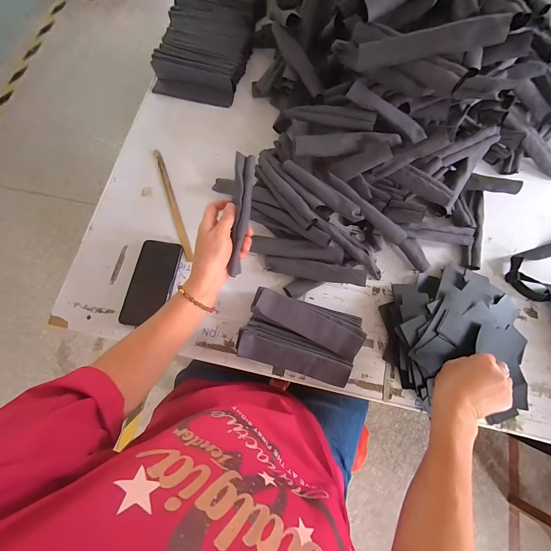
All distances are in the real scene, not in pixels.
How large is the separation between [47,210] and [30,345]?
738 millimetres

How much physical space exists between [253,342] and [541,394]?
512 mm

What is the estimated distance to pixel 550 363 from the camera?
1.572 feet

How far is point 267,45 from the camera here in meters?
0.654

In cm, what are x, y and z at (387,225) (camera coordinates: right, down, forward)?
(19.6, -8.7, 47.1)

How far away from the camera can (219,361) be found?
48.5 centimetres

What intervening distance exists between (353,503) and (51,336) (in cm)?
149.3

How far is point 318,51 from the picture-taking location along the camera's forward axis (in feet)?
1.817

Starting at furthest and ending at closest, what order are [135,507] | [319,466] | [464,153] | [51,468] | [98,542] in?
1. [464,153]
2. [319,466]
3. [51,468]
4. [135,507]
5. [98,542]

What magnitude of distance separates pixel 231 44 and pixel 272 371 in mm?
736

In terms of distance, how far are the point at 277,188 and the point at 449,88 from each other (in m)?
0.291

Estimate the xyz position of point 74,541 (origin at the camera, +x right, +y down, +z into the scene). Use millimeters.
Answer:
(-127, 168, 170)

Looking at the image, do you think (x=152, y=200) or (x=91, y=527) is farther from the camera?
(x=152, y=200)

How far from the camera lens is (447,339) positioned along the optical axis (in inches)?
17.53

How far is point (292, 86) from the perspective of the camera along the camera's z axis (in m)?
0.563

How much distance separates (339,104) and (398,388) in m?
0.525

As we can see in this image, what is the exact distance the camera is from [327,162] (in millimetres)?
506

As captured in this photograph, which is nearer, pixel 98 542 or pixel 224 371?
pixel 98 542

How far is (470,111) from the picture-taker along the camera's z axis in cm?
52.1

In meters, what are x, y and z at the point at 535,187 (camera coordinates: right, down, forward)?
(0.553, -0.186, 0.574)

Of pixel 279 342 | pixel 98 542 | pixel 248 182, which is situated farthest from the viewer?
pixel 279 342

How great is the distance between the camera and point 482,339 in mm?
439

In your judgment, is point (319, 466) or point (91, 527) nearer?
point (91, 527)
